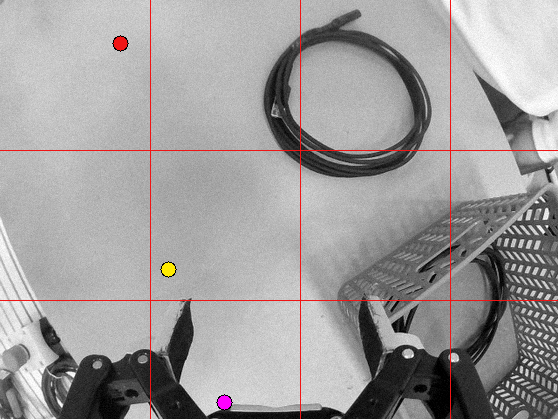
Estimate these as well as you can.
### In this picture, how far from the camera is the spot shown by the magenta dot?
302 mm

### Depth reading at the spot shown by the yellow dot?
294 mm

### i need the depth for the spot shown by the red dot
281 mm

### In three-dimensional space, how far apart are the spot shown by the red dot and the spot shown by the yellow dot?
251 mm

